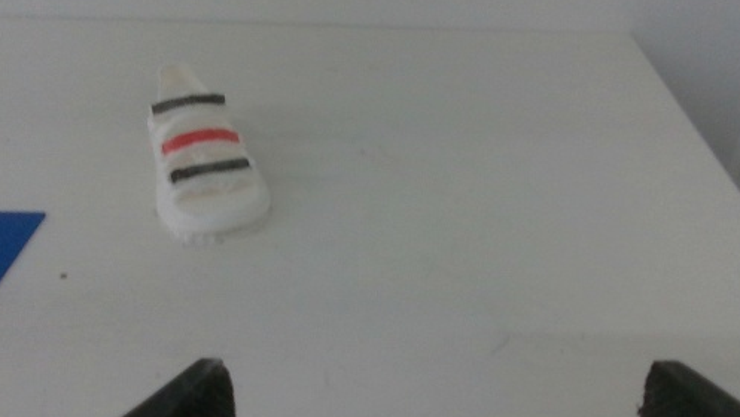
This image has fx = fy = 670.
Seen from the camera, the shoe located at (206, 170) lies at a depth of 14.2 inches.
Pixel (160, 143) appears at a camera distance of 14.8 inches.
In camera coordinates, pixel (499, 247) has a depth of 14.4 inches.
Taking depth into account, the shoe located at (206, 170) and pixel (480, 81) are 10.2 inches apart.
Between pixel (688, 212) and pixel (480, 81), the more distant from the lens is pixel (480, 81).
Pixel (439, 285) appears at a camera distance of 13.4 inches.
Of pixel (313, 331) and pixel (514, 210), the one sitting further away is pixel (514, 210).
